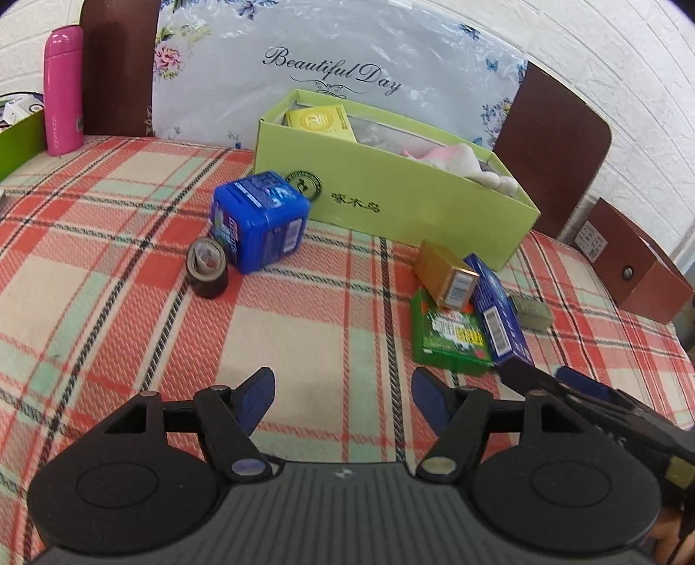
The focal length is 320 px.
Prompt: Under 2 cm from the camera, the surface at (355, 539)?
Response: No.

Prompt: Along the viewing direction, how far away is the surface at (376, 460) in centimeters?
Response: 16.5 cm.

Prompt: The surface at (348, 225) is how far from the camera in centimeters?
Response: 30.4 cm.

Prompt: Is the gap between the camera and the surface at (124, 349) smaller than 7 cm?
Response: No.

